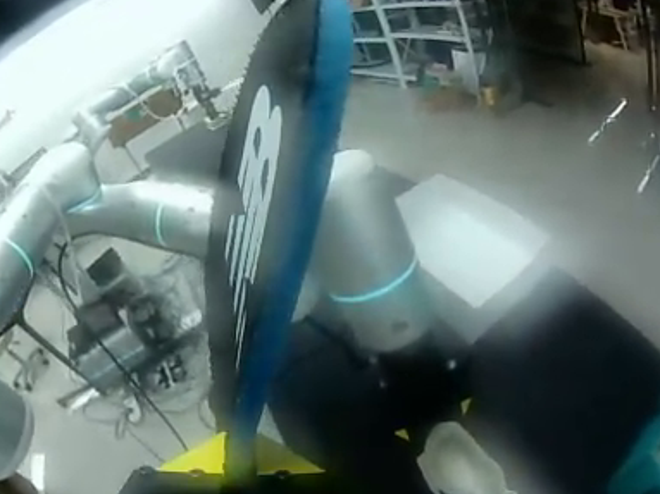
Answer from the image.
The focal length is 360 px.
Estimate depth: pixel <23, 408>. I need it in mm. Roughly 264mm.
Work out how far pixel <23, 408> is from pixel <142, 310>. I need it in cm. 194cm
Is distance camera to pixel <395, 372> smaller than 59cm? yes
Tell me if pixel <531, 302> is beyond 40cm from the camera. yes
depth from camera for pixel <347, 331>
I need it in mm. I'd estimate 370mm.
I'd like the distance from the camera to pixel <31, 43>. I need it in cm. Around 249cm.
